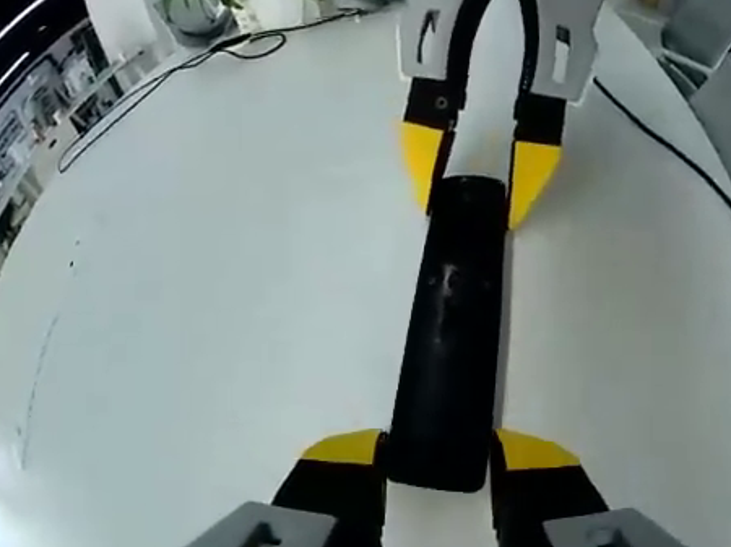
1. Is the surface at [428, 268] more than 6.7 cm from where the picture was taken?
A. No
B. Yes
B.
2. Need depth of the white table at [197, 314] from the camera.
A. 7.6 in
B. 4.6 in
A.
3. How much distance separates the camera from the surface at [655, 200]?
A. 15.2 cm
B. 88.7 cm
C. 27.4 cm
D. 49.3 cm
A.
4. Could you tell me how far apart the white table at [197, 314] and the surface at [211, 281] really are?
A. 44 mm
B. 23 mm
B.
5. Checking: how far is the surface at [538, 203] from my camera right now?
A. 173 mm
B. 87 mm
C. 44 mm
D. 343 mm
A.
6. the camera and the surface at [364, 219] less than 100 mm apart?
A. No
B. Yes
A.
